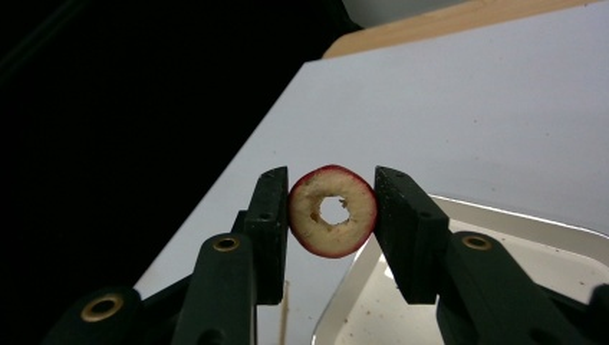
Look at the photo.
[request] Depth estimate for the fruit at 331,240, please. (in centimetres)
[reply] about 8.1 cm
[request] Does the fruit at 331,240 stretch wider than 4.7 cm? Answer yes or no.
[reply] no
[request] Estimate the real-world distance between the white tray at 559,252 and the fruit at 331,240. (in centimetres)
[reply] about 17.1 cm
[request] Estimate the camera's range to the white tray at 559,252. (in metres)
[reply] about 0.177 m
